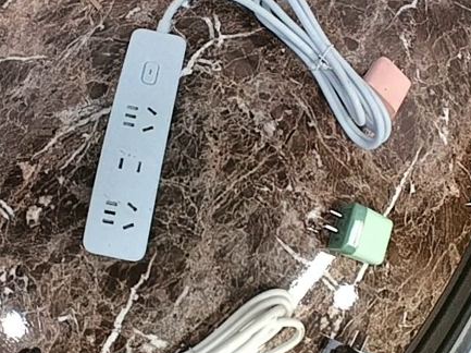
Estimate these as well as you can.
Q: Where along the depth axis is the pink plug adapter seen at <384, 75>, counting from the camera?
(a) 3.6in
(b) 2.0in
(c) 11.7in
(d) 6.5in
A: c
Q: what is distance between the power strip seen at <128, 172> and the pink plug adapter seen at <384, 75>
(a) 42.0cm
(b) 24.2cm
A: b
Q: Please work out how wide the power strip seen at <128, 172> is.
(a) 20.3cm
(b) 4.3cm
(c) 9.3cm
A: b
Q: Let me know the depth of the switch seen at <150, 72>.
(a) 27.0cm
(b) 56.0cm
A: a
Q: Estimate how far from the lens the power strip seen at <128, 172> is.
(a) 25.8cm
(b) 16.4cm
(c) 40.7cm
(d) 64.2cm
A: a
